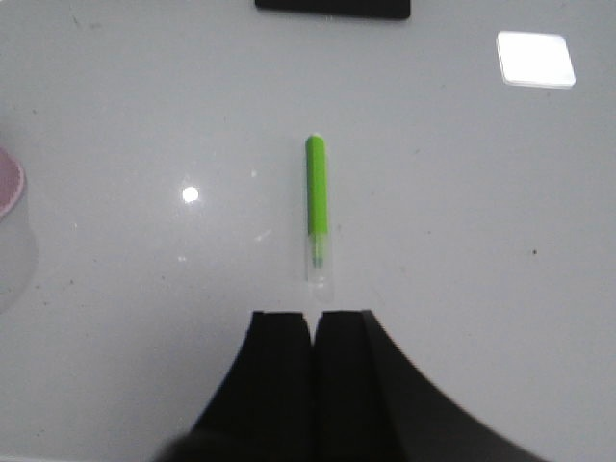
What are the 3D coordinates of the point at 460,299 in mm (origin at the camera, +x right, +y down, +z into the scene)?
(113, 58, 346)

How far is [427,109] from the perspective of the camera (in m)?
0.43

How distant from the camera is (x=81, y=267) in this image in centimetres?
35.0

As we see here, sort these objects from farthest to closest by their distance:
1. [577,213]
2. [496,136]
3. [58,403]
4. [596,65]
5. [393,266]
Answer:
[596,65]
[496,136]
[577,213]
[393,266]
[58,403]

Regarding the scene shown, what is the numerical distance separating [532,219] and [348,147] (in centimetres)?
15.9

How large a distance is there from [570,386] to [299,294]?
19.1 centimetres

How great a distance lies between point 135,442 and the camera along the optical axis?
0.29 meters

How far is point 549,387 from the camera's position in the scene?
31.8 centimetres

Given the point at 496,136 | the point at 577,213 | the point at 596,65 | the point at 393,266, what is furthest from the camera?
the point at 596,65

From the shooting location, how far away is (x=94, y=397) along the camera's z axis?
0.31 m

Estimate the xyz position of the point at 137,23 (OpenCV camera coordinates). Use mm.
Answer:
(-167, -196, 477)

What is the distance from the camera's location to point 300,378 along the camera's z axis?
0.09 m

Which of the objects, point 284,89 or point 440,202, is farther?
point 284,89

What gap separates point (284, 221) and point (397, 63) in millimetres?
205

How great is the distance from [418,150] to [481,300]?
138 millimetres

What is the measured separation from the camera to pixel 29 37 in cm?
46.3

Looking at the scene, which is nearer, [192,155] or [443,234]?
[443,234]

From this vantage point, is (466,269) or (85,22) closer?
(466,269)

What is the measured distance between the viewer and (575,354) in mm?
329

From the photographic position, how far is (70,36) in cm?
46.5

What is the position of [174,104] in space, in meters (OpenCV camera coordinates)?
(-0.117, -0.104, 0.427)

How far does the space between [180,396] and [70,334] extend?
0.291 feet

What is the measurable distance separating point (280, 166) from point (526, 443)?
0.26 meters
